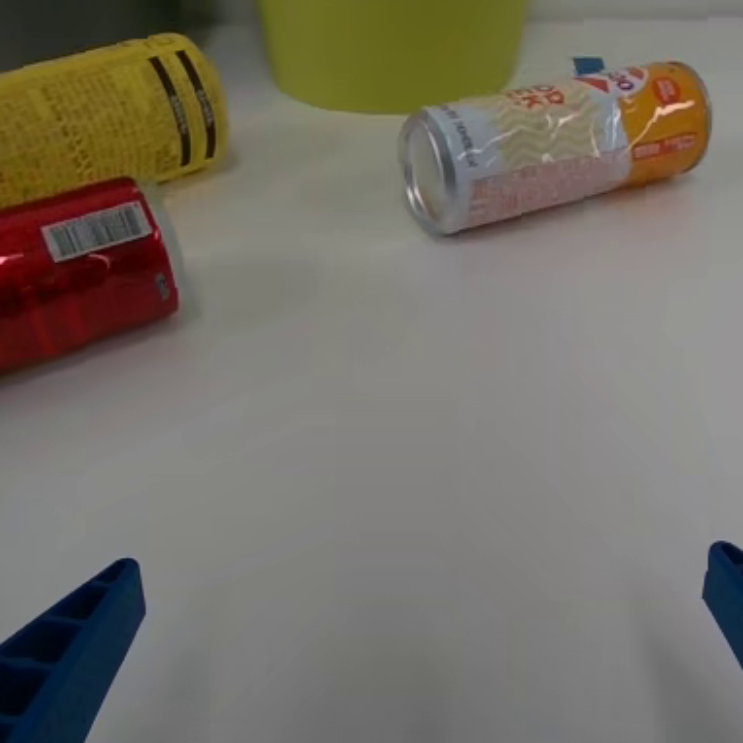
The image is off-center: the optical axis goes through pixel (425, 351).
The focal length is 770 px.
<question>Using a camera-centered coordinate system with x right, y down, z forward, where is the yellow plastic bottle, in inches?</question>
<answer>(-5.6, -3.9, 12.7)</answer>
